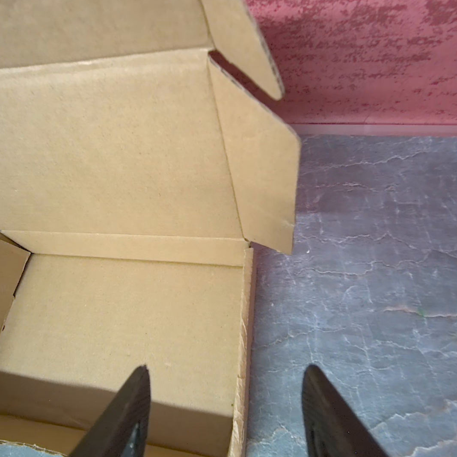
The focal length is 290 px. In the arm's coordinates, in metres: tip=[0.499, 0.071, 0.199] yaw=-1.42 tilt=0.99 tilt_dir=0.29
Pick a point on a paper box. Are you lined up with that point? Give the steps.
Paper box: pixel (28, 102)
Spot straight below the gripper: (264, 391)
Gap right in the image ≈ -0.106 m
Gap up in the image ≈ 0.127 m
Image right, in the arm's axes = (cos(yaw), sin(yaw)) = (cos(-1.42), sin(-1.42)) = (0.150, -0.989)
Image up, in the arm's axes = (-sin(yaw), cos(yaw)) = (0.989, 0.150)
Move = gap right * image right + gap up * image up = -0.106 * (0.150, -0.989) + 0.127 * (0.989, 0.150) = (0.110, 0.124) m
Target = tip + move = (0.499, 0.071) + (0.110, 0.124) = (0.609, 0.195) m
Distance to move = sqrt(0.110^2 + 0.124^2) = 0.166 m
Lined up (within 0.02 m)? 0.166 >= 0.02, so no
